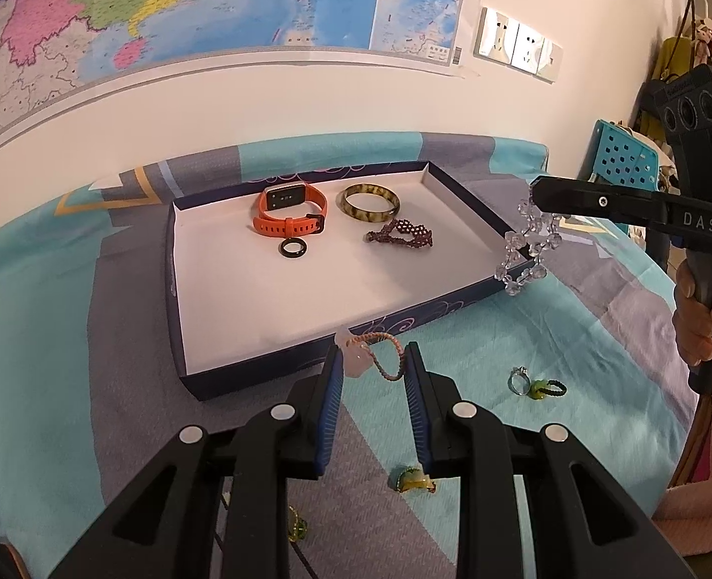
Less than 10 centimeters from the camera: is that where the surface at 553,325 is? no
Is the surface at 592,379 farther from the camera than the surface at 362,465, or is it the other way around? surface at 592,379
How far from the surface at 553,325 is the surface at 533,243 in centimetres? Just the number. 11.9
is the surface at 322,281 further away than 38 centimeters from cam no
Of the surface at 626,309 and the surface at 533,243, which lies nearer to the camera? surface at 533,243
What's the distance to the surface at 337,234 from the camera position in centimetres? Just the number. 27.4
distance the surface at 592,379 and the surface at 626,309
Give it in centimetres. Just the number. 13.8
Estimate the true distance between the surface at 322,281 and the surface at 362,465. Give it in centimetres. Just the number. 13.6
